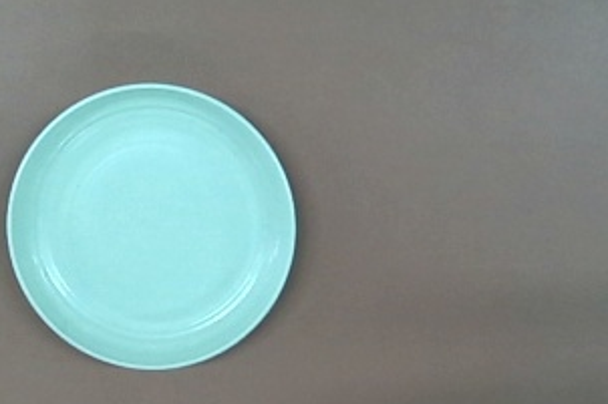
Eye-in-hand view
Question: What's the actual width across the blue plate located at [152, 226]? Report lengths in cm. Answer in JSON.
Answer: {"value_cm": 19.8}

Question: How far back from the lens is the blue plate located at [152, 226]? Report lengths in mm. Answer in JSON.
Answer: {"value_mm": 559}

